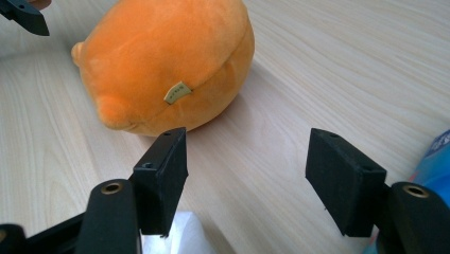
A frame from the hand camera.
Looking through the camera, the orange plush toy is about 146 mm away.
